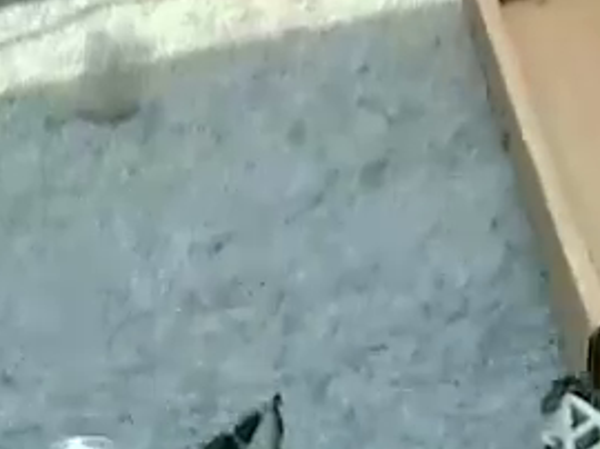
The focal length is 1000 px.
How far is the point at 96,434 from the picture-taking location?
26.4 centimetres

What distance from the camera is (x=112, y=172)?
31.7cm

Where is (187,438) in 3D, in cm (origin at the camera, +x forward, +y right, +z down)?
(25.8, -2.9, 5.6)

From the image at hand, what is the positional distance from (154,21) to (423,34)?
0.314ft

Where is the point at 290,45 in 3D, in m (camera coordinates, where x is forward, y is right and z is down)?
(0.332, -0.003, -0.058)

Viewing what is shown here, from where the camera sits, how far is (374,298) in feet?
0.885

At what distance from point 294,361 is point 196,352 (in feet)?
0.092

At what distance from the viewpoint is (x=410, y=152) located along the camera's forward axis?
0.971ft

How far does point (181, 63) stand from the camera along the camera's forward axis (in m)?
0.339

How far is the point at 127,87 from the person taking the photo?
0.337 meters

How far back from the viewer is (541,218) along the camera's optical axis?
245 millimetres

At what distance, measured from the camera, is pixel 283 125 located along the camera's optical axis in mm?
313

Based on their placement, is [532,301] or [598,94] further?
[598,94]

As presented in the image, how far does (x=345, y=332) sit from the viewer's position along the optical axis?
266 millimetres

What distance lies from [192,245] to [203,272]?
1.0 centimetres

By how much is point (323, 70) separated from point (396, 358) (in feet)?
0.352

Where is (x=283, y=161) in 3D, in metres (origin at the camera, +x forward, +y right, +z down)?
(0.305, -0.005, -0.019)

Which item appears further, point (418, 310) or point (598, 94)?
point (598, 94)

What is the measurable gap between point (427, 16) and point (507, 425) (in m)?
0.143
